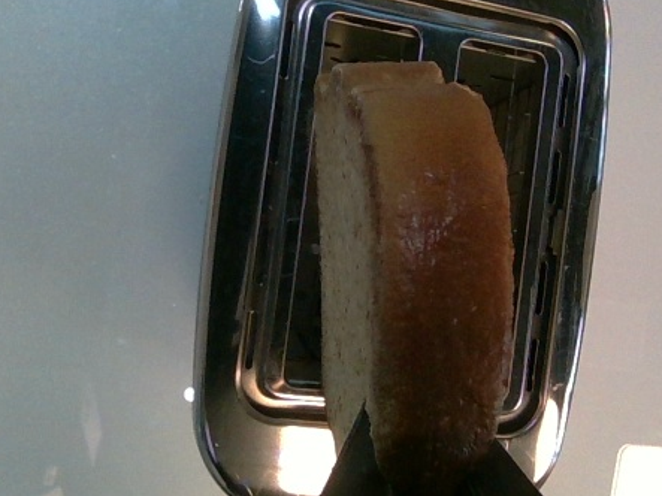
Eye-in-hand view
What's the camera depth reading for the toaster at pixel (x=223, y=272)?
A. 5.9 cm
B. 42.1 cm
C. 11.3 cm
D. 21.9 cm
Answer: D
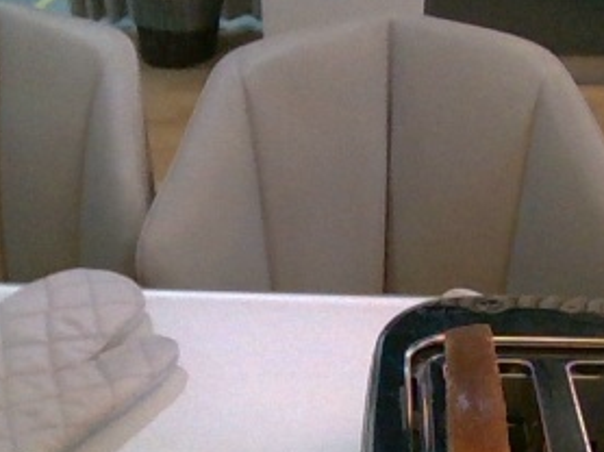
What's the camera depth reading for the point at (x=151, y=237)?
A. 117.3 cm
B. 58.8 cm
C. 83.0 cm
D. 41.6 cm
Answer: C
